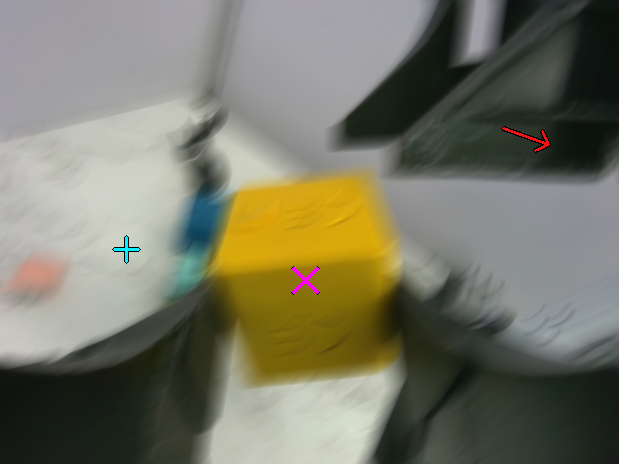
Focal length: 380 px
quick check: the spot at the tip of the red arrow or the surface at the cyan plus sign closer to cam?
The spot at the tip of the red arrow is nearer the lens.
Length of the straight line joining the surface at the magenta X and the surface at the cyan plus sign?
roughly 48.7 centimeters
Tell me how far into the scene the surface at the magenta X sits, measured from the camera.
Somewhere near 12.1 centimeters.
